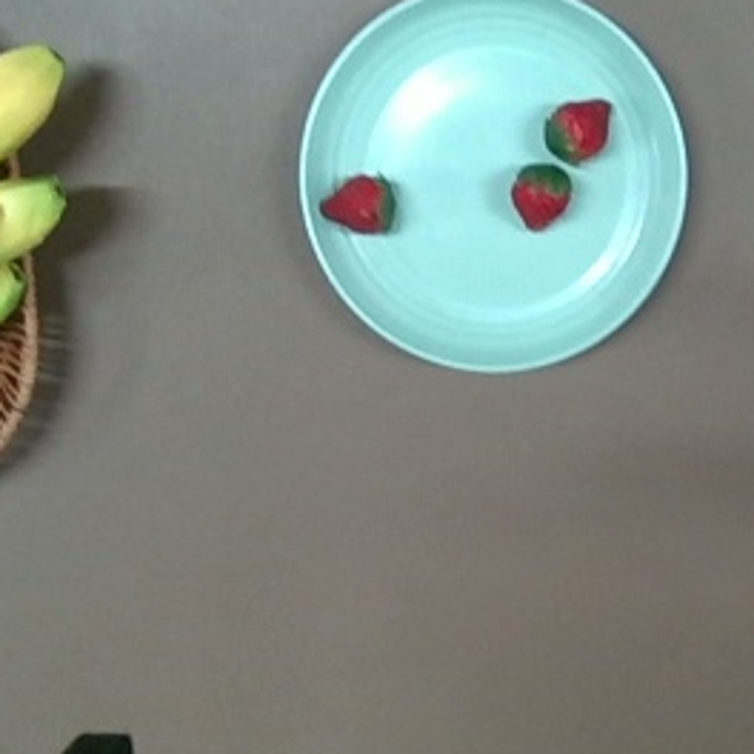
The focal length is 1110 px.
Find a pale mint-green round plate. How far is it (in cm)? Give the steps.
Location: (438, 104)
Edge pixels: (301, 177), (686, 177)
Span in the image = 686 − 301 = 385 px
Real span ≈ 19.9 cm
Depth = focal length × real span ÷ span in the image = 1110 × 19.9 ÷ 385 = 57.4 cm
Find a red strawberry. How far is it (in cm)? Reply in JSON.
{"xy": [544, 189], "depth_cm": 56.0}
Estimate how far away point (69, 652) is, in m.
0.651
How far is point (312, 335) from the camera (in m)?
0.610
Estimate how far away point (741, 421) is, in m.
0.627
